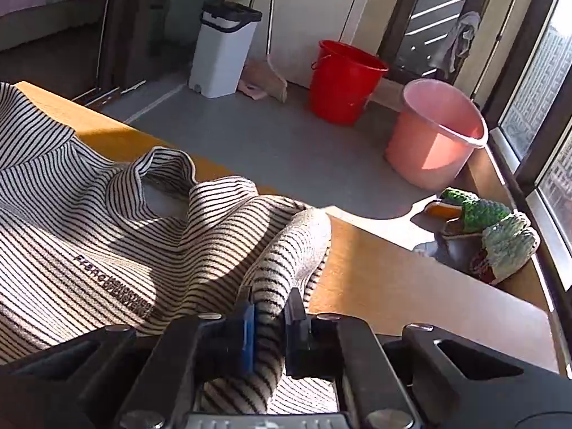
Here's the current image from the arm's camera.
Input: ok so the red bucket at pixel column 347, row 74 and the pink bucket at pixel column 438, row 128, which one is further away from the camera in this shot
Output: The red bucket.
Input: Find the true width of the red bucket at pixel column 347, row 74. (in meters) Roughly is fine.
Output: 0.3m.
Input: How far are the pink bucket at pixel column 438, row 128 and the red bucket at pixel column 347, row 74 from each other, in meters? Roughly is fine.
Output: 0.5m.
